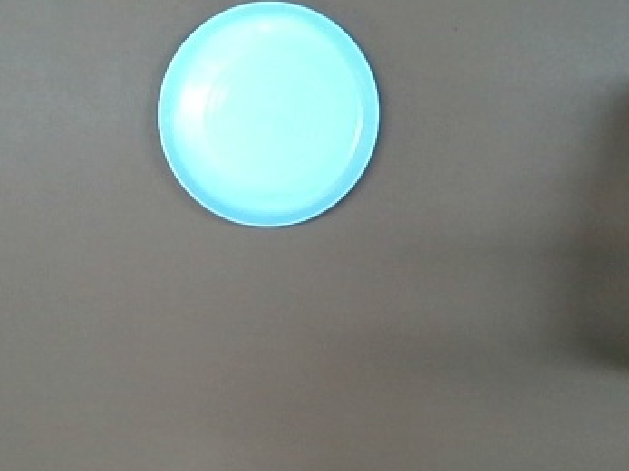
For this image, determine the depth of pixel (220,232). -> Approx. 62.1 centimetres.
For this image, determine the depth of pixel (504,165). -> Approx. 62.1 centimetres.
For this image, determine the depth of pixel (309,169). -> Approx. 60.9 centimetres.
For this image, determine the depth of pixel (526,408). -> Approx. 64.8 centimetres.
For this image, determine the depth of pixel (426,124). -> Approx. 61.5 centimetres.
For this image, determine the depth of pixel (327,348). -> Approx. 63.7 centimetres.
